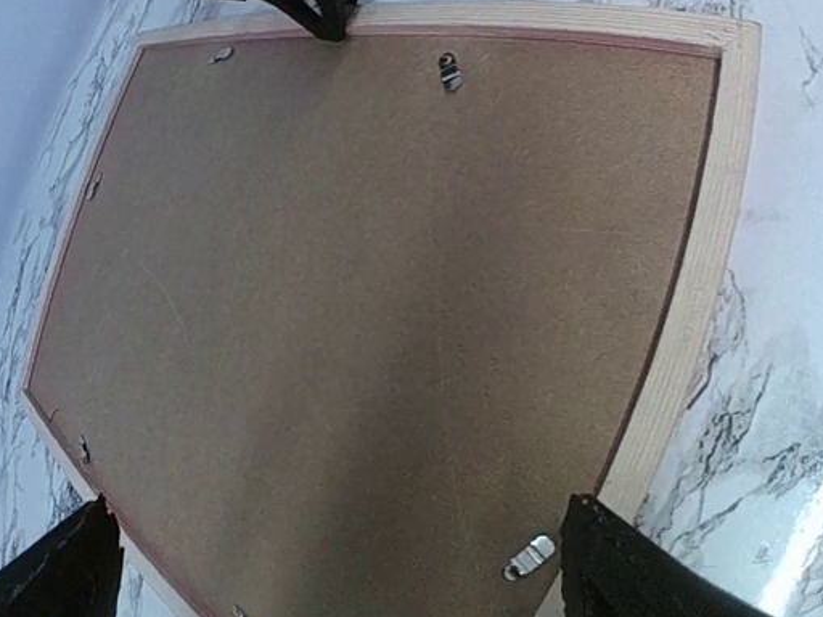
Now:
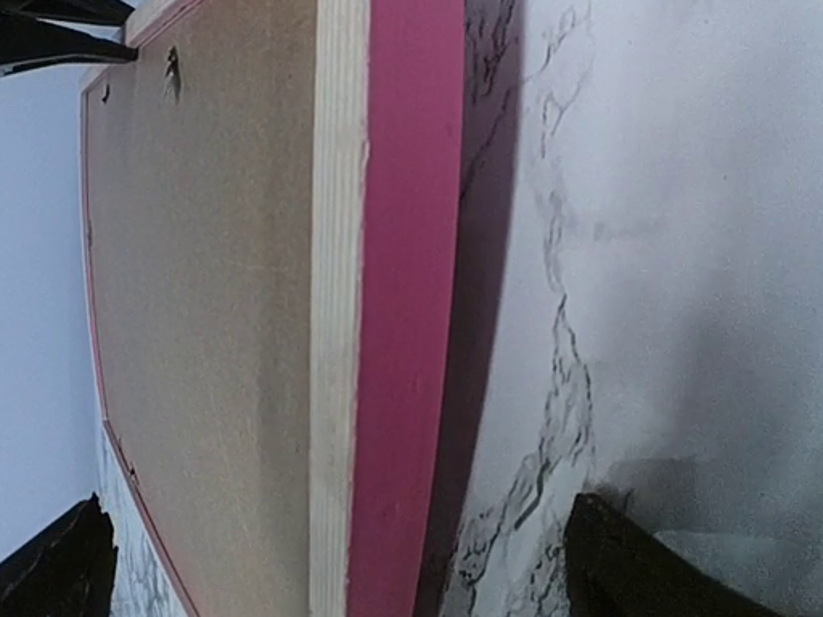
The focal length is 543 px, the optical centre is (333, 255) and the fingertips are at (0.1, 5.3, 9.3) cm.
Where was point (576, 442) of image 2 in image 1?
[735, 339]
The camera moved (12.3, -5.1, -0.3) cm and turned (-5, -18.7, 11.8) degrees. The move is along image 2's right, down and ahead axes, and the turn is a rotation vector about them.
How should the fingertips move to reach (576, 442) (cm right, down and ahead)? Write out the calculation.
Match in image 1: (735, 339)
Lens distortion: too large to triangulate
Depth ≈ 9.6 cm
Right of the camera ≈ 4.8 cm
Down from the camera ≈ 3.7 cm
From the fingertips = (right, down, depth) - fingertips = (4.8, 3.7, 9.6) - (0.1, 5.3, 9.3) = (4.7, -1.6, 0.3) cm
Between the fingers? maybe
